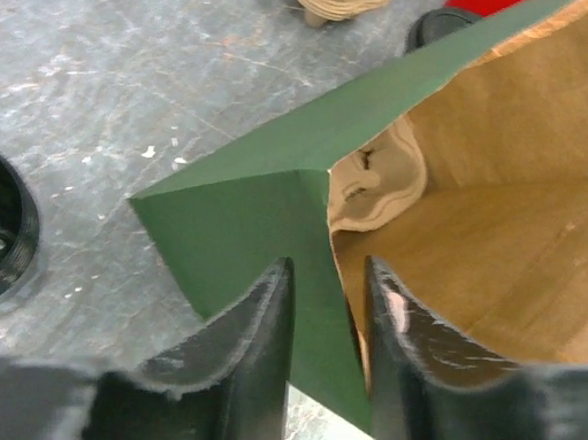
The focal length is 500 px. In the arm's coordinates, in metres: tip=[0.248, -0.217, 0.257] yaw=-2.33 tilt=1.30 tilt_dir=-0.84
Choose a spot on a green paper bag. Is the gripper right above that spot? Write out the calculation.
Green paper bag: pixel (557, 108)
Going straight down, the gripper lands at: (327, 269)
Gap right in the image ≈ 0.156 m
Gap up in the image ≈ 0.125 m
Image right, in the arm's axes = (cos(yaw), sin(yaw)) = (cos(-2.33), sin(-2.33)) = (-0.688, -0.725)
Image up, in the arm's axes = (-sin(yaw), cos(yaw)) = (0.725, -0.688)
Move = gap right * image right + gap up * image up = 0.156 * (-0.688, -0.725) + 0.125 * (0.725, -0.688) = (-0.017, -0.199) m
Target = tip + move = (0.248, -0.217) + (-0.017, -0.199) = (0.231, -0.416) m
Distance to move = sqrt((-0.017)^2 + (-0.199)^2) = 0.200 m
Lined up (within 0.02 m)? 0.200 >= 0.02, so no
